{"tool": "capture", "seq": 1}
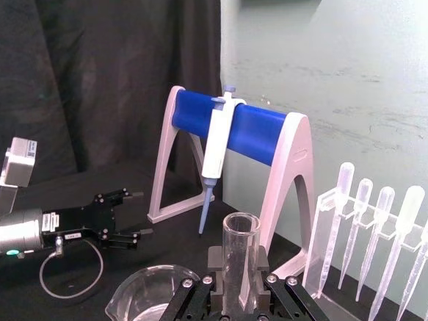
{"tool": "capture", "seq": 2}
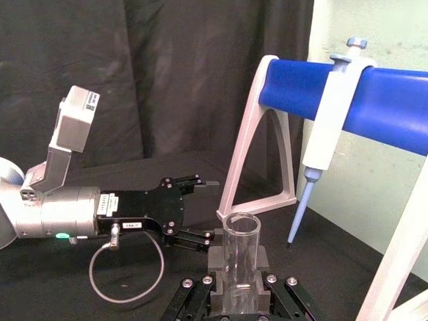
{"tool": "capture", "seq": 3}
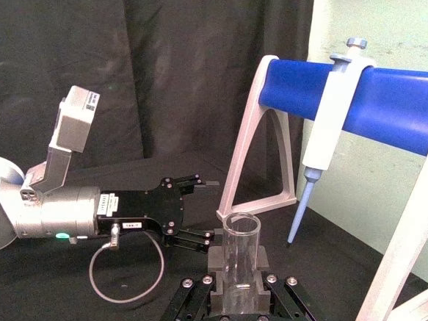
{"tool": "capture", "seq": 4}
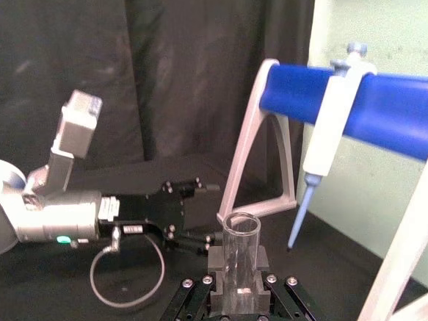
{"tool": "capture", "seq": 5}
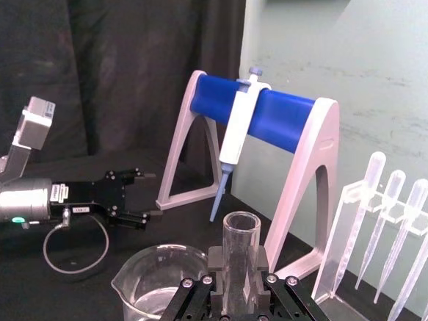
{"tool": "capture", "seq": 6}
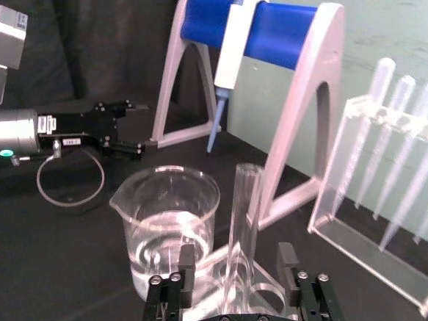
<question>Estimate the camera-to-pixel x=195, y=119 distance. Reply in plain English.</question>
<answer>Around 716 millimeters.</answer>
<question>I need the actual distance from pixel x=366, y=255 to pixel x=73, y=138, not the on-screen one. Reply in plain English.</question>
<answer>I get 408 millimeters.</answer>
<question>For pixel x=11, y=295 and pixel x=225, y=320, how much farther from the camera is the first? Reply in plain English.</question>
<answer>Around 205 millimeters deeper.</answer>
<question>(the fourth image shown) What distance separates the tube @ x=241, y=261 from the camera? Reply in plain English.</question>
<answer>That's 139 millimeters.</answer>
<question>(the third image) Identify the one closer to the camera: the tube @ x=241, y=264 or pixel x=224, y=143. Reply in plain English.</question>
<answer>It's the tube @ x=241, y=264.</answer>
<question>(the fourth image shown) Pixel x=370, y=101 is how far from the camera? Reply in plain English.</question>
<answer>That's 293 millimeters.</answer>
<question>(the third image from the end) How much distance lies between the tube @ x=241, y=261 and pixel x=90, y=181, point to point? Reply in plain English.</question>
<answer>Approximately 605 millimeters.</answer>
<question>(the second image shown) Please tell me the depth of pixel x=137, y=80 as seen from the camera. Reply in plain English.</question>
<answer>I'd say 690 millimeters.</answer>
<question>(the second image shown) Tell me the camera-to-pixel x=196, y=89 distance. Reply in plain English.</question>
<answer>Pixel x=196, y=89 sits about 752 millimeters away.</answer>
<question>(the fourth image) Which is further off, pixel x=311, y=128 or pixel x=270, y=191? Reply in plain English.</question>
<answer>Pixel x=311, y=128 lies farther out.</answer>
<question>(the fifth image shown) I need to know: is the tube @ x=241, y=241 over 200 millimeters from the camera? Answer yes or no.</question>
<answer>No.</answer>
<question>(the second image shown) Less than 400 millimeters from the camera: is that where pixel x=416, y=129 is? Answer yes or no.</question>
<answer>Yes.</answer>
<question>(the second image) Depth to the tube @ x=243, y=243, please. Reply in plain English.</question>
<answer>I'd say 139 millimeters.</answer>
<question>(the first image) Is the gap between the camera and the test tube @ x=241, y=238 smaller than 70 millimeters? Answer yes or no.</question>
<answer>No.</answer>
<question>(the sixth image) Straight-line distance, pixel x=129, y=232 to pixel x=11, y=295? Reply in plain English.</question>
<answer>Around 173 millimeters.</answer>
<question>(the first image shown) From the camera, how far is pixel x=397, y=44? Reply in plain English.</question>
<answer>Around 589 millimeters.</answer>
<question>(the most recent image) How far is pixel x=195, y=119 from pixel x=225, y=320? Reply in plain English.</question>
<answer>The distance is about 639 millimeters.</answer>
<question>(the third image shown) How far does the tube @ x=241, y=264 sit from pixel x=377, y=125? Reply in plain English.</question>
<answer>~223 millimeters</answer>
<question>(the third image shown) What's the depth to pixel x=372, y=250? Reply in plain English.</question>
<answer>The camera is 457 millimeters from pixel x=372, y=250.</answer>
